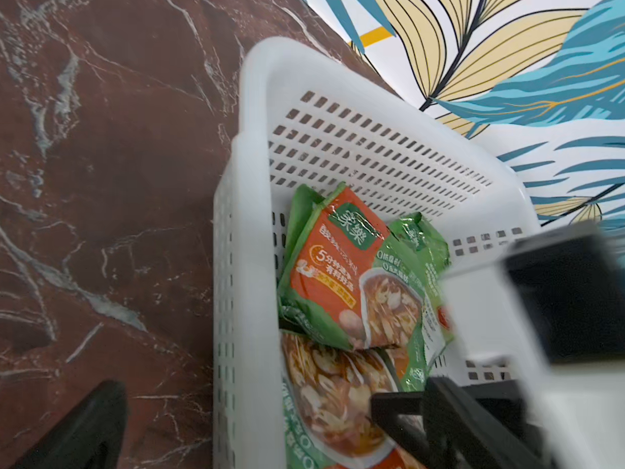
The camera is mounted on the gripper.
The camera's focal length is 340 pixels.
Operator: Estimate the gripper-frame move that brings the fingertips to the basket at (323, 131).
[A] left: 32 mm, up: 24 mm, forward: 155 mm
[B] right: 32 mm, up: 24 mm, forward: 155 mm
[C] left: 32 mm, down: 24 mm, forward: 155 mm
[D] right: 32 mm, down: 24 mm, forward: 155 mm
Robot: [B]
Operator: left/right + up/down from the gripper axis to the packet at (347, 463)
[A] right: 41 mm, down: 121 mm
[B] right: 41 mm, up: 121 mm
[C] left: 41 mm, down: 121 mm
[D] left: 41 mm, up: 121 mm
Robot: [A]
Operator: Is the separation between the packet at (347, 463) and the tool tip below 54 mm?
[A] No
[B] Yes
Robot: [A]
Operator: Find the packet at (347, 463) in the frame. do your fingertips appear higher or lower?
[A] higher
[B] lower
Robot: [A]
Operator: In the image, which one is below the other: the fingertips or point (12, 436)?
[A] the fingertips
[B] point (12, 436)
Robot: [B]
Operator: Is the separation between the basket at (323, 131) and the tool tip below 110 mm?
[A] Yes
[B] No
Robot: [B]
